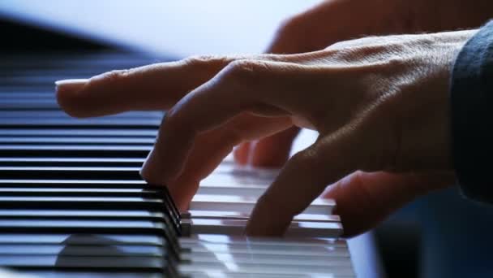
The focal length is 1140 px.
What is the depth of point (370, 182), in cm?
41.7
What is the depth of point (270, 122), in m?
0.421
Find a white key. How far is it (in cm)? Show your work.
Pixel: (250, 204)
Opposite edges: (191, 202), (334, 206)
Span in the image = √((334 − 191)² + (206 − 202)²) = 143 px
True span ≈ 5.0 cm
Depth = focal length × true span / span in the image = 1140 × 5.0 / 143 = 39.9 cm
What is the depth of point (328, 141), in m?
0.366
